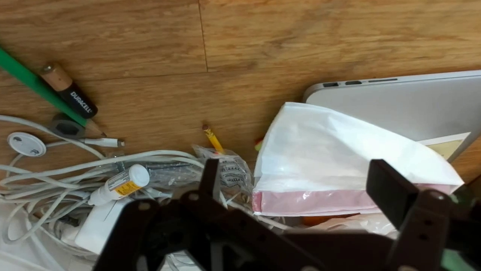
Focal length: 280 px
Q1. If this image were shown on a transparent display and viewed from its back, is the white bottle located at (130, 180) to the left or right of the yellow pencil located at (206, 128)?
A1. Right

Q2. If this photo were flipped vertically, top to bottom, would the green pencil located at (29, 78) be on the left or right side of the yellow pencil located at (206, 128)?
A2. Left

Q3. Counting the green pencil located at (29, 78) and the white bottle located at (130, 180), how many lie further right in the image than the white bottle located at (130, 180): one or none?
A3. None

Q4. In a coordinate system for this image where y increases upward, would the yellow pencil located at (206, 128) get a lower y value than the green pencil located at (29, 78)?
A4. Yes

Q5. Turn the image upside down: which of the green pencil located at (29, 78) or the yellow pencil located at (206, 128) would now appear higher?
A5. The yellow pencil

